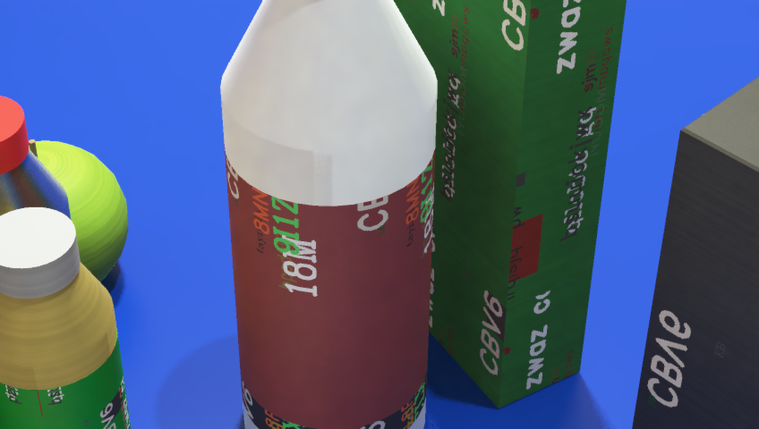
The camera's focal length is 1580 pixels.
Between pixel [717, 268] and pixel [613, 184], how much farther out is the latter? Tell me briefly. 23.7 cm more distance.
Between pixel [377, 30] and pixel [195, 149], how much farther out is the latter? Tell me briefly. 25.3 cm more distance.
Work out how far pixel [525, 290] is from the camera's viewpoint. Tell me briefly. Maybe 56.8 cm.
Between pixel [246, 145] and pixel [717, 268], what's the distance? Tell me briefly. Just about 14.8 cm.
